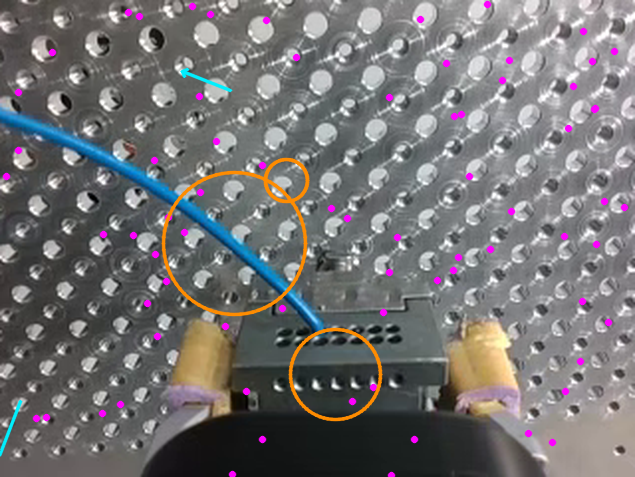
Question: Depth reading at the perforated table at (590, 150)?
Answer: 237 mm.

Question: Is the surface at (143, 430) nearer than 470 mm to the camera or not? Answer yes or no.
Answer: Yes.

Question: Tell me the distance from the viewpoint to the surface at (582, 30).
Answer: 219 mm.

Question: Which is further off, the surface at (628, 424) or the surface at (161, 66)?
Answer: The surface at (628, 424).

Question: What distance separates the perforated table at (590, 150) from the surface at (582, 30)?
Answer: 46 mm.

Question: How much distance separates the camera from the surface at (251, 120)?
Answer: 234 mm.

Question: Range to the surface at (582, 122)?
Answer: 233 mm.

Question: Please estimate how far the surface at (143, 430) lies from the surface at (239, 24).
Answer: 197 mm.

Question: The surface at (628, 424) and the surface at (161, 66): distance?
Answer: 274 mm.

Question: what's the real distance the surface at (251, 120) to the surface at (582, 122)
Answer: 129 mm.

